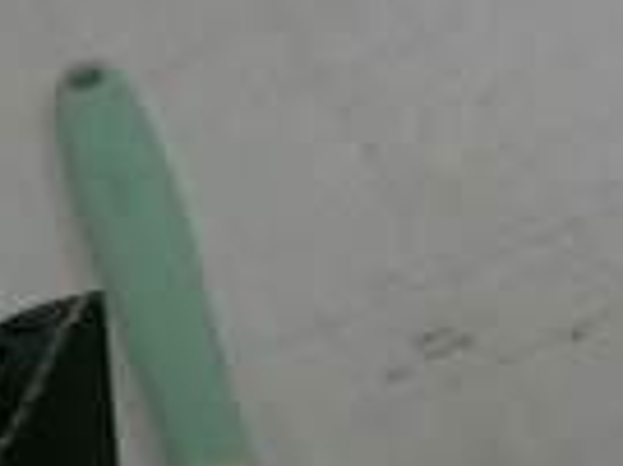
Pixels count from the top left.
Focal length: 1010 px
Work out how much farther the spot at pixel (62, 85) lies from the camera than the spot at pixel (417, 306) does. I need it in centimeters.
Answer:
Just about 4 cm.
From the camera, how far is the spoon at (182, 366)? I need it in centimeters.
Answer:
16 cm from the camera.
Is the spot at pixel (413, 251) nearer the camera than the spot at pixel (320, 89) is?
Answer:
yes
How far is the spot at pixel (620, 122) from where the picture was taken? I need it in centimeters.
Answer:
About 19 cm from the camera.
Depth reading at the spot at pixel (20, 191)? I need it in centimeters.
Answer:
It's 20 cm away.
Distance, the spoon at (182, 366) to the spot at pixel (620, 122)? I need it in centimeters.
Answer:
About 9 cm apart.
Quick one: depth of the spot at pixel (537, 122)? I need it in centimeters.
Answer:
I'd estimate 19 cm.
